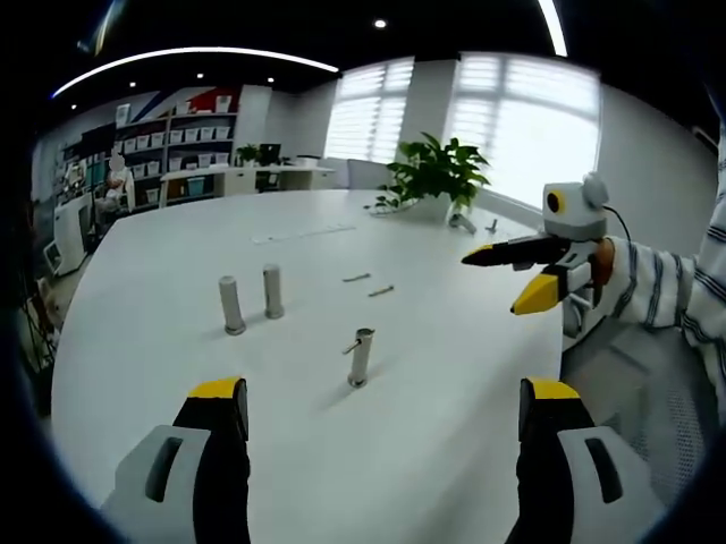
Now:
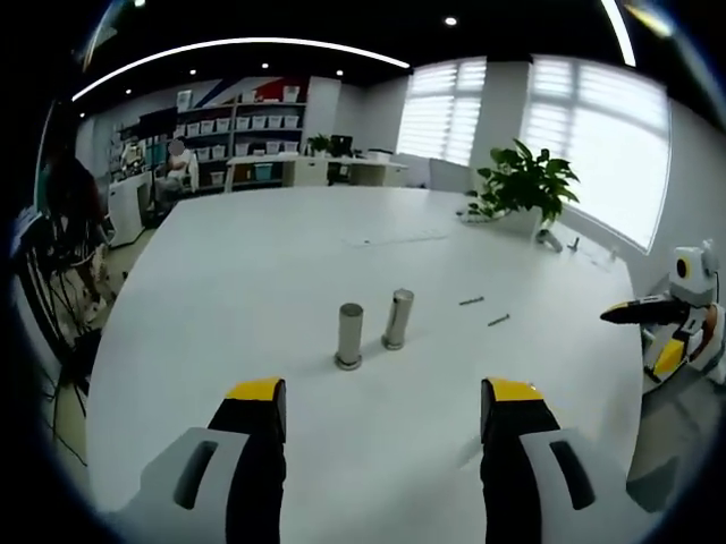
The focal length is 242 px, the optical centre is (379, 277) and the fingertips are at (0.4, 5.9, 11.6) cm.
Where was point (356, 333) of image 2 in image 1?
[233, 302]
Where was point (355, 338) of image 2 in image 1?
[234, 306]
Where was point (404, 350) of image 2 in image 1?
[284, 319]
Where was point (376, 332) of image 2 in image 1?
[262, 307]
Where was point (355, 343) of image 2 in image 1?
[235, 311]
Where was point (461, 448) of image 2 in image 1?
[333, 390]
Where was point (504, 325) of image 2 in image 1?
[386, 296]
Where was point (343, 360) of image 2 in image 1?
[229, 327]
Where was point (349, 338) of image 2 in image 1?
[229, 306]
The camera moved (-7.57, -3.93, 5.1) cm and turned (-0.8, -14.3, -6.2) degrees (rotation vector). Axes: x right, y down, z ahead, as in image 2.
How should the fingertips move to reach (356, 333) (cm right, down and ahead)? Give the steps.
Same point in image 1: (233, 302)
Lens distortion: too large to triangulate
Depth ~ 19.8 cm
Right of the camera = (x - centre x) * depth / focal length = (356 - 379) * 19.8 / 242 = -1.9 cm
Down from the camera = (y - centre y) * depth / focal length = (333 - 277) * 19.8 / 242 = 4.6 cm
From the fingertips = (right, down, depth) - fingertips = (-1.9, 4.6, 19.8) - (0.4, 5.9, 11.6) = (-2.3, -1.3, 8.2) cm
Between the fingers? no
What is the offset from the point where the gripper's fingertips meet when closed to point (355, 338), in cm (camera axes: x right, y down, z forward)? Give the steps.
Same point in image 1: (234, 306)
Lens distortion: too large to triangulate
Depth ~ 20.1 cm
Right of the camera ~ -2.1 cm
Down from the camera ~ 5.2 cm
From the fingertips = (right, down, depth) - fingertips = (-2.1, 5.2, 20.1) - (0.4, 5.9, 11.6) = (-2.5, -0.7, 8.5) cm
Between the fingers? no
